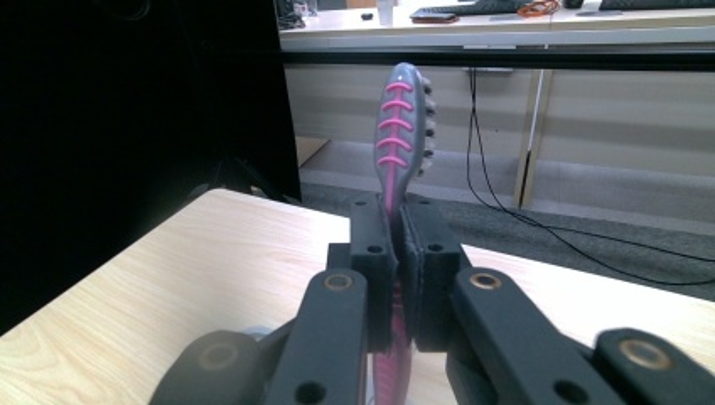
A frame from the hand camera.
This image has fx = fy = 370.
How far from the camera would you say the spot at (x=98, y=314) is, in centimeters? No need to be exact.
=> 47
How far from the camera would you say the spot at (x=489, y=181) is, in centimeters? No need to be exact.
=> 169
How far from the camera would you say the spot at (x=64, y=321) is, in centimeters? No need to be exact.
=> 46
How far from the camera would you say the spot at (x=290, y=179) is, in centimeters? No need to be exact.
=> 170
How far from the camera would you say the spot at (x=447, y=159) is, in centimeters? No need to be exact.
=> 174
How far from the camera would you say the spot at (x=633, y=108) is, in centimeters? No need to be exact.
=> 125
